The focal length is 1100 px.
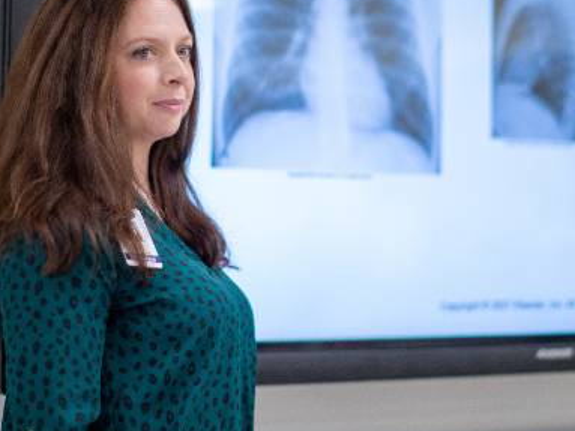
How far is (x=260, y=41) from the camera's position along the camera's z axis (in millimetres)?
1962

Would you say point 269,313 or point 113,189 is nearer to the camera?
point 113,189

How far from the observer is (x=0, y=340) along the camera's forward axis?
1688 millimetres

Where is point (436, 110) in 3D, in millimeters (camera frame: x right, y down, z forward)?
(286, -203, 2111)

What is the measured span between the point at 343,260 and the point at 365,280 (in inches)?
2.3

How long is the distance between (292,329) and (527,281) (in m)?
0.52

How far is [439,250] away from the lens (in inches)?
83.5

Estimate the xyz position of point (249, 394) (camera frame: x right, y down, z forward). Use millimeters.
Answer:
(-47, 228, 1432)

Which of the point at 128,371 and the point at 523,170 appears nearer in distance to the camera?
the point at 128,371

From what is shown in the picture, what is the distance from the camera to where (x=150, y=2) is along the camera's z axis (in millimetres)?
1361

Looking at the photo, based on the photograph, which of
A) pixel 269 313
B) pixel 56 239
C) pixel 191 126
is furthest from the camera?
pixel 269 313

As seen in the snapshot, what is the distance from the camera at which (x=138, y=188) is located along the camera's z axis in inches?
55.9

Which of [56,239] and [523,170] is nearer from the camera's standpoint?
[56,239]

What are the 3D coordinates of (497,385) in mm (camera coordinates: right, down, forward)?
(439, 355, 2298)

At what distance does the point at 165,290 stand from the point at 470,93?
1044 millimetres

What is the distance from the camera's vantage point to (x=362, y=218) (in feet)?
6.75

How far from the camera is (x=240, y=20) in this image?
1.95 meters

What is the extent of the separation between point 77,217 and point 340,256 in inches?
35.4

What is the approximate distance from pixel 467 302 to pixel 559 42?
57 centimetres

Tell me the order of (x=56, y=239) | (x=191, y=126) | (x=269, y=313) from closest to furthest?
(x=56, y=239), (x=191, y=126), (x=269, y=313)

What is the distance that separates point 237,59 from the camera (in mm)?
1943

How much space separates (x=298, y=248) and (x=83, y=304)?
848 millimetres

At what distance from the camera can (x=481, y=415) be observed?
228 centimetres
